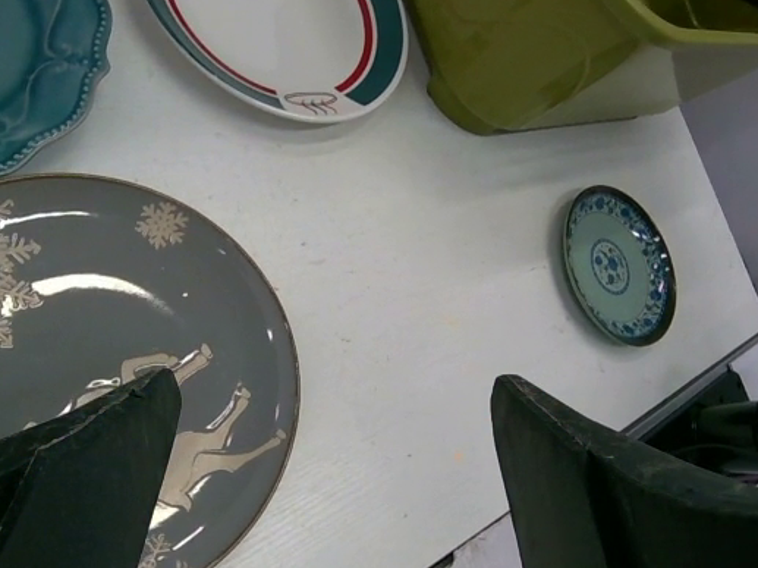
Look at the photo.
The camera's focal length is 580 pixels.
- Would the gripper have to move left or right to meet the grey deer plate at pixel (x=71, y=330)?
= left
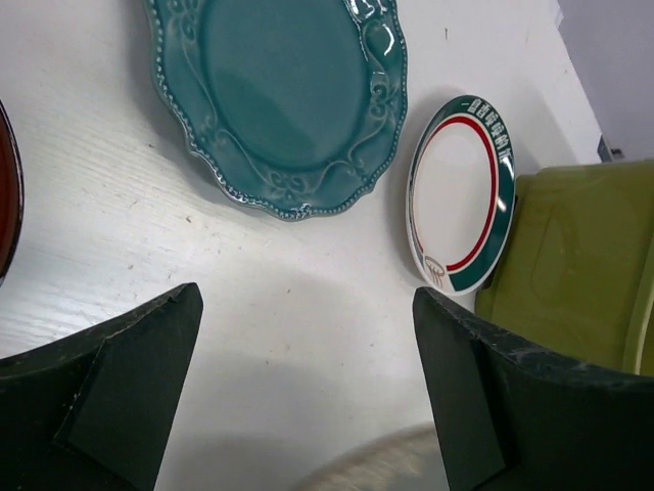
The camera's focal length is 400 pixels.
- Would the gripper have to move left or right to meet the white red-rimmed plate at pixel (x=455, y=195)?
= right
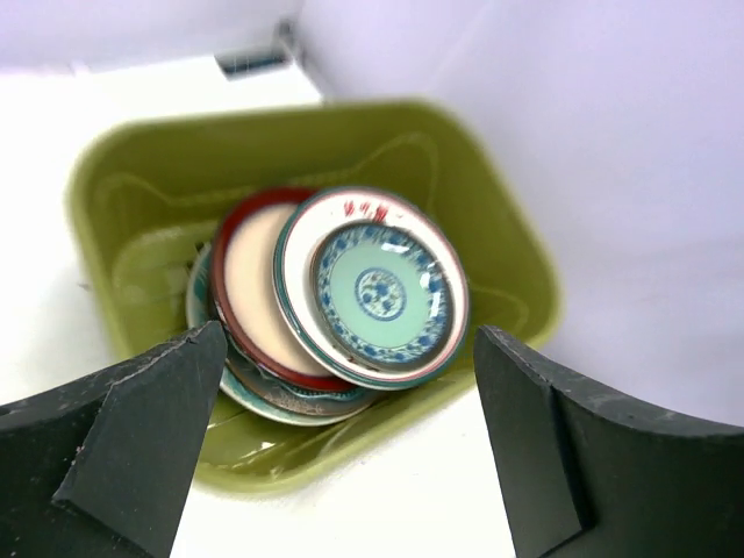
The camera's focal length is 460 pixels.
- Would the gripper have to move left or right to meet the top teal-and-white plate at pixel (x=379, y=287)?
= right
